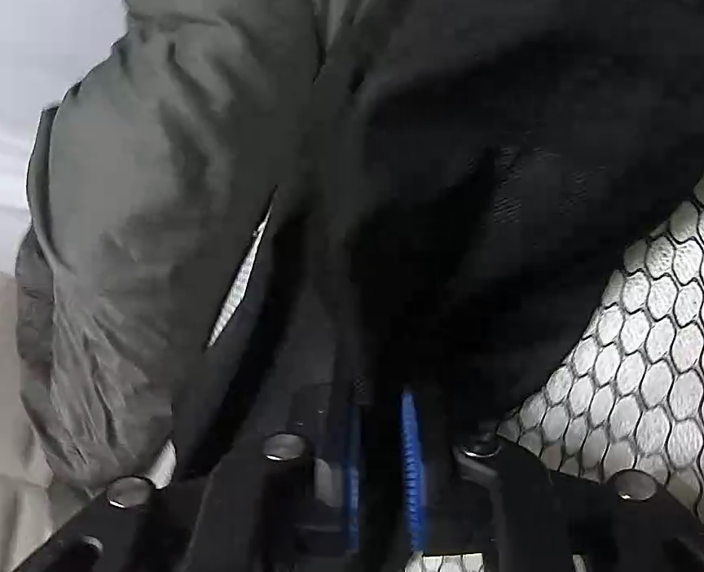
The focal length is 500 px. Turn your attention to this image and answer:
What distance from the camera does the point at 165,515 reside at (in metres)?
0.076

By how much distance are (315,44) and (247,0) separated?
0.250 ft

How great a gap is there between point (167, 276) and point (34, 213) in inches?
10.70

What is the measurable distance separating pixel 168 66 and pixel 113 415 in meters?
0.492

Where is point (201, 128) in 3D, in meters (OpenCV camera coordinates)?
(-0.137, -0.139, 0.421)

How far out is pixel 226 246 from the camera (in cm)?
49.4

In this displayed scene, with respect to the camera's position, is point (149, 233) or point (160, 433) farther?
point (160, 433)

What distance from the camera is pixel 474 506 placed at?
0.077 metres

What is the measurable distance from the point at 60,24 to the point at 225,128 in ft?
5.022

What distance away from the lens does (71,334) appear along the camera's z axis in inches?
26.44

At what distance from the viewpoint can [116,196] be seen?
45.4 cm

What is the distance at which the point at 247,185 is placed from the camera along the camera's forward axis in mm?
462

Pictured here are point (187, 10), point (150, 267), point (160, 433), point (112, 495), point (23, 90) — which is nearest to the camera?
point (112, 495)

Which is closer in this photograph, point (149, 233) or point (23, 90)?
point (149, 233)

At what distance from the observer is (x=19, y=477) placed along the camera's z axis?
127.7 centimetres

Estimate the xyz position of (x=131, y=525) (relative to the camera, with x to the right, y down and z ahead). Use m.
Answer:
(-0.034, 0.039, 0.067)

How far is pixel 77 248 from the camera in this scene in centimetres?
50.5

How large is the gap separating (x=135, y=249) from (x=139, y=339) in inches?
4.88

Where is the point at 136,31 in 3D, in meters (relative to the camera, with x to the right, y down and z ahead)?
(-0.225, -0.252, 0.430)

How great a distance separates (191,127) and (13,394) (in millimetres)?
1599

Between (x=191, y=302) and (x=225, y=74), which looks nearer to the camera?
(x=225, y=74)

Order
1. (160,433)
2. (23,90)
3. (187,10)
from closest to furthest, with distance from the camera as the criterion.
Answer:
(187,10) < (160,433) < (23,90)

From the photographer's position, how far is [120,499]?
73 millimetres
